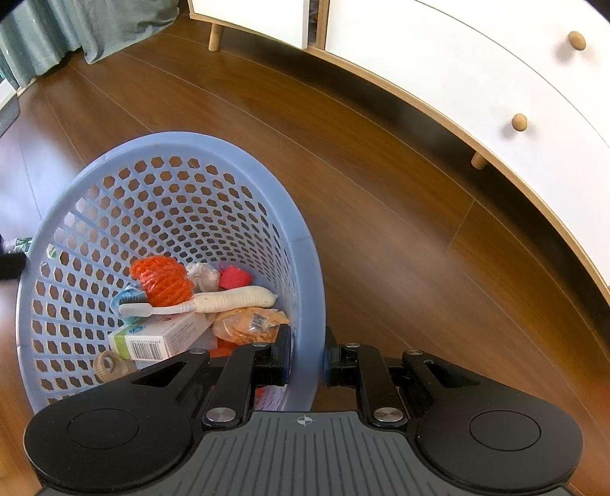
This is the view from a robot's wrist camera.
How far from the surface at x=348, y=272 is the surface at x=530, y=234?
About 15 inches.
is the surface at x=441, y=128 closer than 10 inches to the camera
(Y/N)
N.
Give me the depth of the surface at x=178, y=114.
About 18 inches.
Depth reading at the surface at x=465, y=238?
About 15 inches.
Camera distance of the surface at x=325, y=166?
About 17 inches.
